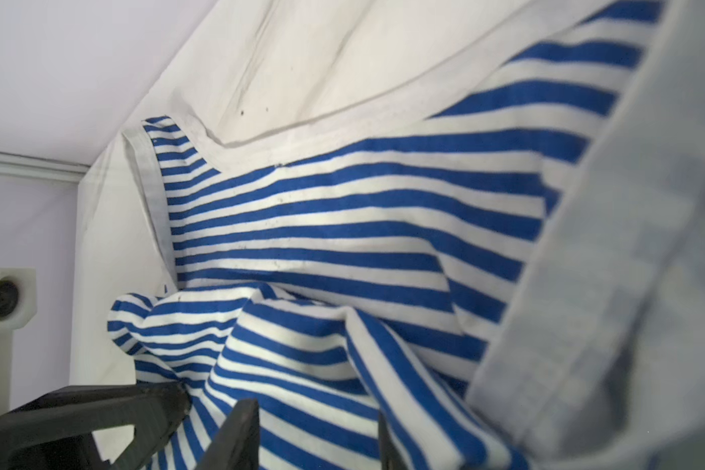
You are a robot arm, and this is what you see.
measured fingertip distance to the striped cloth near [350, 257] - 4.7 centimetres
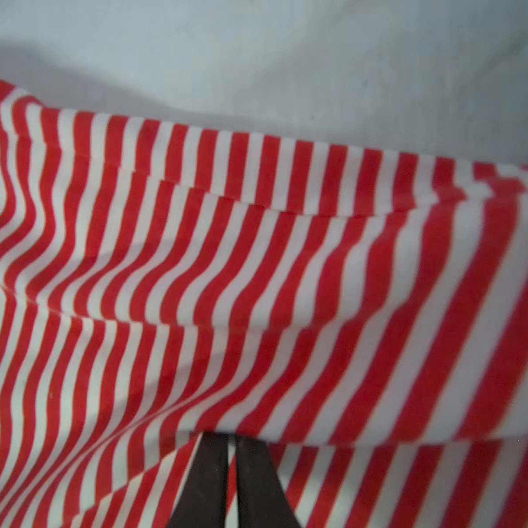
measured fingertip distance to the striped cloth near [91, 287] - 6.6 centimetres
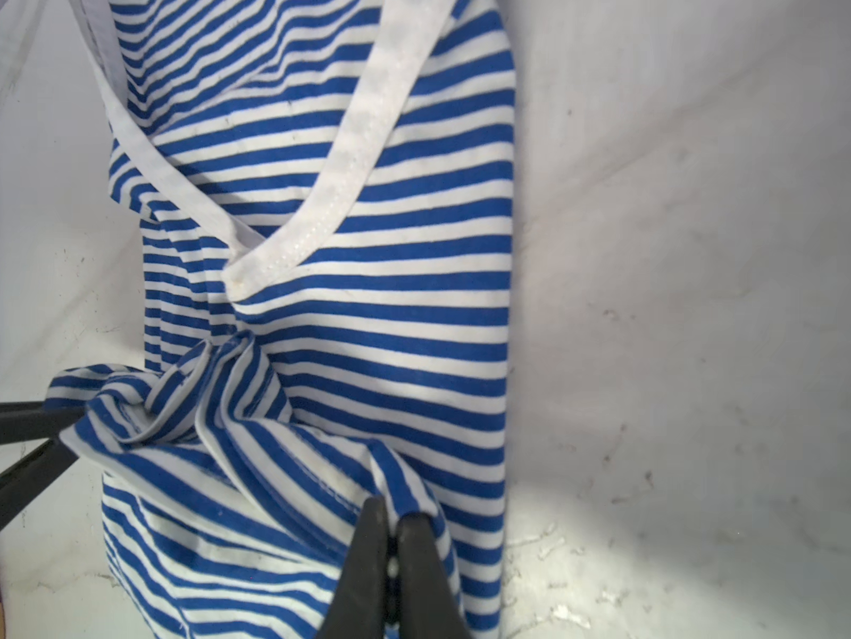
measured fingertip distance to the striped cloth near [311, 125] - 11.9 centimetres
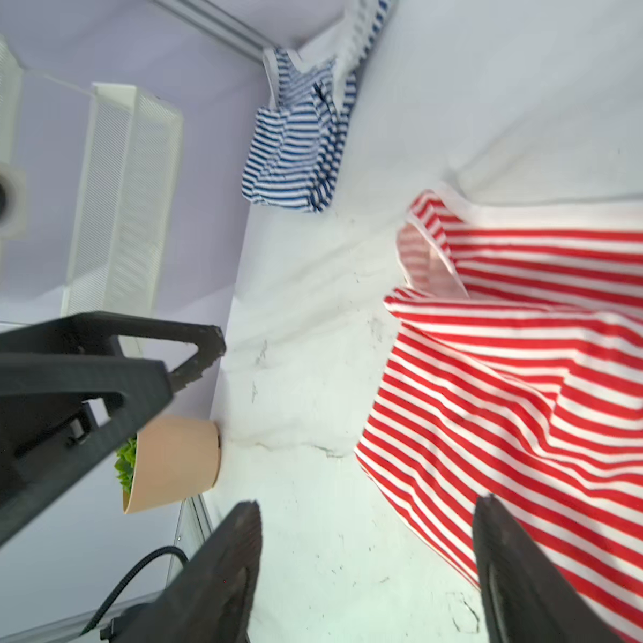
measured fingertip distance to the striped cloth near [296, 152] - 41.3 centimetres
